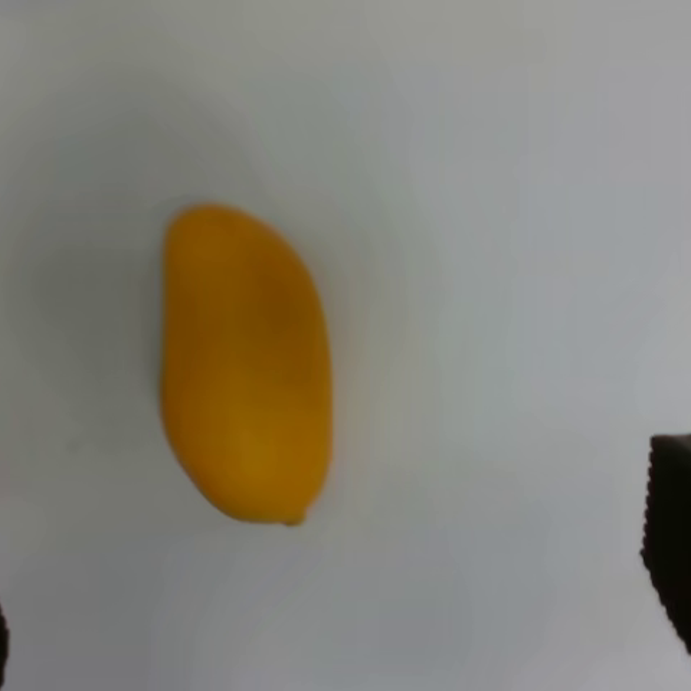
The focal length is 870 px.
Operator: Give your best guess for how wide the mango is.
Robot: 2.5 in.
